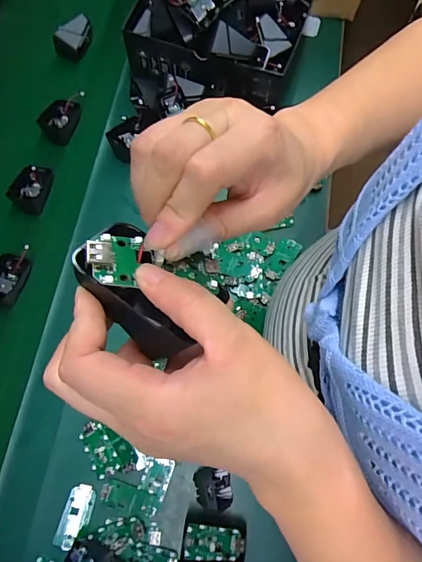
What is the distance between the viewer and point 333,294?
28.3 cm

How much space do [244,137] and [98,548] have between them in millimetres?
455

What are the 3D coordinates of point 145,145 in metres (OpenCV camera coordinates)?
(-0.030, -0.062, 0.188)

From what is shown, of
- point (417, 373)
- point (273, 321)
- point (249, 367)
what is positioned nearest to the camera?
point (249, 367)

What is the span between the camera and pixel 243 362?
0.544ft

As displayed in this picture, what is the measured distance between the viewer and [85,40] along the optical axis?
69.2 cm

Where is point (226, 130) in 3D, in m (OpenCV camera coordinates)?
(0.007, -0.067, 0.183)

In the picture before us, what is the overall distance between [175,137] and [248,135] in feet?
0.10

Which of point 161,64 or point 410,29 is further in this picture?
point 161,64

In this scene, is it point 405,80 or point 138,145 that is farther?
point 405,80

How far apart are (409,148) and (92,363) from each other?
19.1 cm

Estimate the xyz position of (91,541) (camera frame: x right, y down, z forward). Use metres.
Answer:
(-0.129, 0.282, 0.448)

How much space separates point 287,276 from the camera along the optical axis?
1.319 feet

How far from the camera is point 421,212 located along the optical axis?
0.664ft

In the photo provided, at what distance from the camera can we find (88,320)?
6.97 inches

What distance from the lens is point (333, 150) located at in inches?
9.66

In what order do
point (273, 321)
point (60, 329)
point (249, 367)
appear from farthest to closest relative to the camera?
1. point (60, 329)
2. point (273, 321)
3. point (249, 367)

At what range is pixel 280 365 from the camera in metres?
0.17

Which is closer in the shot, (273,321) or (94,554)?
(273,321)

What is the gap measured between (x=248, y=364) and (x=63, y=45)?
0.70 meters

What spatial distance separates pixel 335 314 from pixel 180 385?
157 millimetres

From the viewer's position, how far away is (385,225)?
0.23 metres

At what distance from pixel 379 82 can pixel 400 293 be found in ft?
0.54
